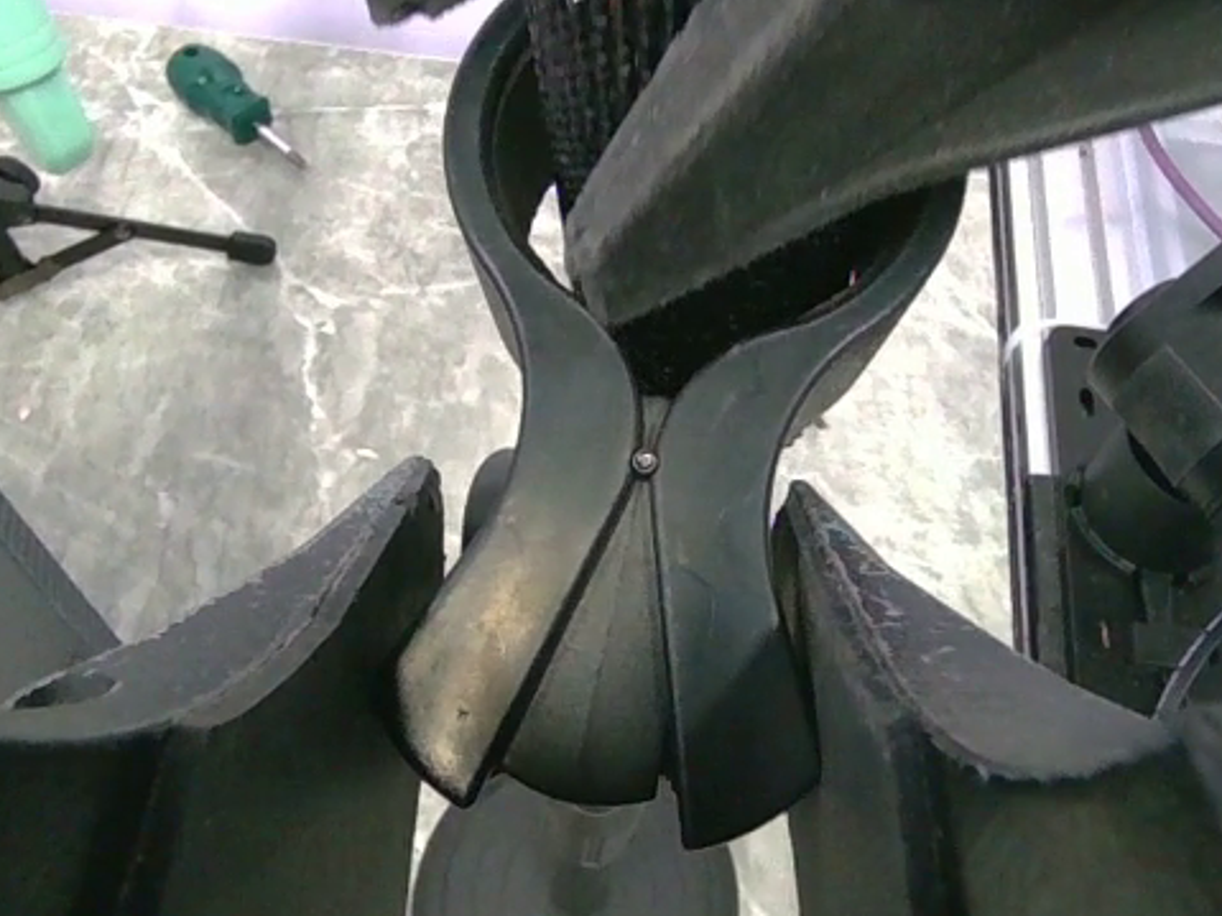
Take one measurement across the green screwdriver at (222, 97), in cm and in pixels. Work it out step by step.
True span ≈ 7.3 cm
Opposite edges: (176, 51), (275, 150)
Span in pixels = √((275 − 176)² + (150 − 51)²) = 140 px
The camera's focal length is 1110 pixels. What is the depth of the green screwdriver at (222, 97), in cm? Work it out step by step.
Distance from the camera = focal length × true span ÷ span in pixels = 1110 × 7.3 ÷ 140 = 57.9 cm
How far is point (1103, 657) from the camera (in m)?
0.426
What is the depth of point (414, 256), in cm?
54.4
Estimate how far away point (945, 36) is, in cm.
8.8
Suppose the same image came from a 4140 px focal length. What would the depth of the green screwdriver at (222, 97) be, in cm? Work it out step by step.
Distance from the camera = focal length × true span ÷ span in pixels = 4140 × 7.3 ÷ 140 = 215.9 cm
